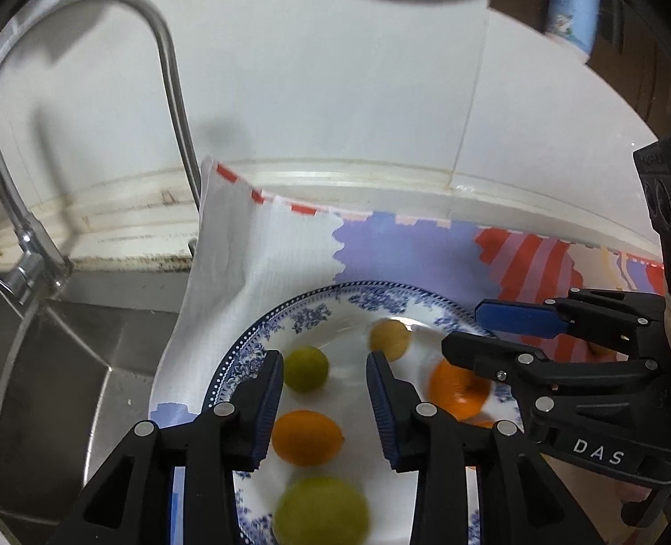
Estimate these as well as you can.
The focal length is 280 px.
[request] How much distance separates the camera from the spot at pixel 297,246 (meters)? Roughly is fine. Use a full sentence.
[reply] The z-distance from the camera to the spot at pixel 297,246 is 0.25 m.
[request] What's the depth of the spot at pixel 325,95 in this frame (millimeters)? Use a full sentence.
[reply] The spot at pixel 325,95 lies at roughly 205 mm from the camera.
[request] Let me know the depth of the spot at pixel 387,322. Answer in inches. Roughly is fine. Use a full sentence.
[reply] The camera sees the spot at pixel 387,322 at a depth of 7 in.
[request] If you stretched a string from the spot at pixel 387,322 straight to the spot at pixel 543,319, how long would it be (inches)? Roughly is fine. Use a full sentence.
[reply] A string stretched from the spot at pixel 387,322 to the spot at pixel 543,319 would measure 4 in.
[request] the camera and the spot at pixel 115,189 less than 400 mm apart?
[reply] Yes
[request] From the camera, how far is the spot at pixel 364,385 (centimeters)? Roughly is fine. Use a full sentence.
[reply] The spot at pixel 364,385 lies at roughly 17 cm from the camera.
